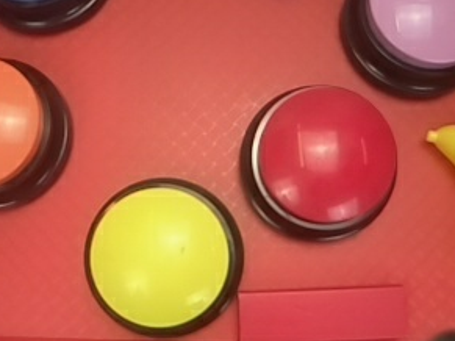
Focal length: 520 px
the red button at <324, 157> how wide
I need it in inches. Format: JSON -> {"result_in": 3.1}
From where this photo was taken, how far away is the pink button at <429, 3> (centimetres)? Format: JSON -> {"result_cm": 27.0}
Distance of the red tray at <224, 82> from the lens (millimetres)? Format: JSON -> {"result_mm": 300}
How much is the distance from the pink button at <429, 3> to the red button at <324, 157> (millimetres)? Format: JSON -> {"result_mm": 102}
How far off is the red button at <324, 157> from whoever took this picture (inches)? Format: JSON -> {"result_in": 10.5}
